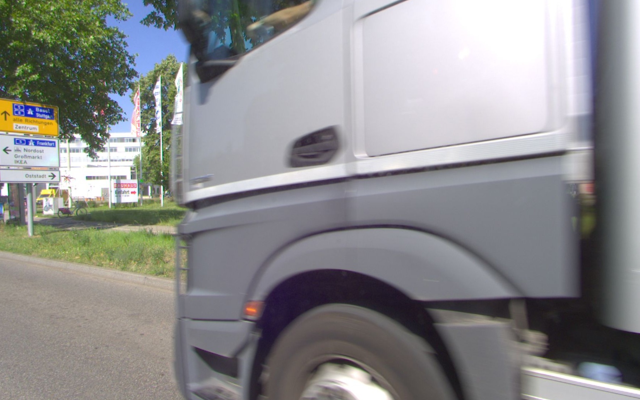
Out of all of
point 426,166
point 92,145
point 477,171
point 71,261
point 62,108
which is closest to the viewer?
point 477,171

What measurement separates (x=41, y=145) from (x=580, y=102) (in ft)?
58.0

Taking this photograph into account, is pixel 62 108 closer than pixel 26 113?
No

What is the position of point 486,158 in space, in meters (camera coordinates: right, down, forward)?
(0.63, -0.15, 1.45)

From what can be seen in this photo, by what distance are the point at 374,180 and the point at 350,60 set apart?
1.59 ft

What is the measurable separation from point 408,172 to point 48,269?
950cm

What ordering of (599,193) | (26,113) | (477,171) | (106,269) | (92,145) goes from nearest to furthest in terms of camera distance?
(599,193) → (477,171) → (106,269) → (26,113) → (92,145)

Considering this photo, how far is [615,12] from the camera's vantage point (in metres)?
1.10

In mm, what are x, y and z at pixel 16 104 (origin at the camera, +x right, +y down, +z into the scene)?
(-11175, -3388, 13791)

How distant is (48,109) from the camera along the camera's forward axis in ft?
47.8

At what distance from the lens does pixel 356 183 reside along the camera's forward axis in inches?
66.4

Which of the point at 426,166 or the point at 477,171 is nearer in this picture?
the point at 477,171

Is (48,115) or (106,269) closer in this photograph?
(106,269)

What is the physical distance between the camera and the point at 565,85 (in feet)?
3.60

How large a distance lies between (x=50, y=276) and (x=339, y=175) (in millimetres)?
8279

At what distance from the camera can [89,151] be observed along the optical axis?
17.7m

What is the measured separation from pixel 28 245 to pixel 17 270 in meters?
3.73

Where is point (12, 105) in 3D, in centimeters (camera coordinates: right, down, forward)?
(-1126, -334, 1370)

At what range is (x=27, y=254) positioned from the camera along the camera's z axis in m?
9.90

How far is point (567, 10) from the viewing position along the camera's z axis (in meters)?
1.08

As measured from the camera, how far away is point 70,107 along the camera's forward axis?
18536 millimetres

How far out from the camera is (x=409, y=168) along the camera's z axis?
1.80 m

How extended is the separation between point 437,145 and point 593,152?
529 mm
